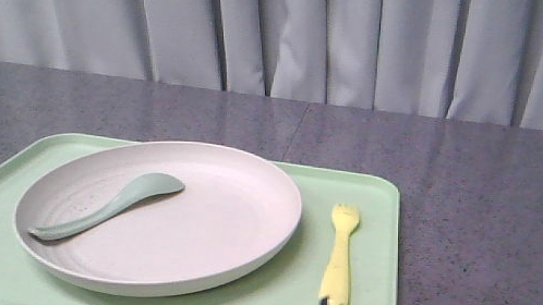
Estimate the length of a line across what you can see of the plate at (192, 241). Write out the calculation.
True size ≈ 21.7 cm
Edges: (14, 218), (299, 218)
Apparent size = 299 − 14 = 285 px
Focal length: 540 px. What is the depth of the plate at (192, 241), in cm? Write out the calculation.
Distance from the camera = focal length × true size ÷ apparent size = 540 × 21.7 ÷ 285 = 41.1 cm
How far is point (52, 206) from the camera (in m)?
0.46
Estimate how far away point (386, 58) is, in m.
0.75
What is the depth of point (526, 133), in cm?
73.7
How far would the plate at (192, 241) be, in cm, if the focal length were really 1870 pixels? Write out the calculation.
Distance from the camera = focal length × true size ÷ apparent size = 1870 × 21.7 ÷ 285 = 142.4 cm
